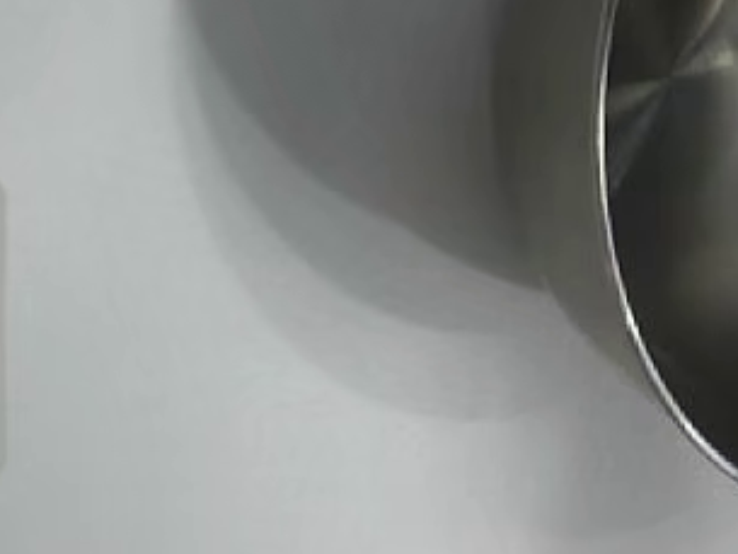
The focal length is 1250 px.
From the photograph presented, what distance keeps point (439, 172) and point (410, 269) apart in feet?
0.095

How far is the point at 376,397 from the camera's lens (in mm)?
358

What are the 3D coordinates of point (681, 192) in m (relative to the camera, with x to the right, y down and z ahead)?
(0.092, -0.025, 0.364)

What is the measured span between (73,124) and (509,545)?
189 millimetres

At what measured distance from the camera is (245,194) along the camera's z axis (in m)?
0.326

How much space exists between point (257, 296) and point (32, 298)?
0.059m

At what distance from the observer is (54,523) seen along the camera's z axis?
317 mm

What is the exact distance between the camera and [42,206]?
11.84 inches

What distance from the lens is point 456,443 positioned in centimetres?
37.5

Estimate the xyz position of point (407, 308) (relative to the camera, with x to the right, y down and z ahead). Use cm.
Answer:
(1.1, 0.9, 35.8)

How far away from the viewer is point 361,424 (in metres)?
0.358

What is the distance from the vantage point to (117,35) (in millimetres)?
303

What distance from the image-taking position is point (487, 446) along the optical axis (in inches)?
15.04

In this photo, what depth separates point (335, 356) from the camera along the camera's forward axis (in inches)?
13.74

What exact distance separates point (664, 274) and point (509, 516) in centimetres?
9.1

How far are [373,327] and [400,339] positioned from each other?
10 mm

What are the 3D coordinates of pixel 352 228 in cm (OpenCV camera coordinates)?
(-0.5, -1.3, 34.4)

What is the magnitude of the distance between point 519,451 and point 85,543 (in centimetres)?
13.5
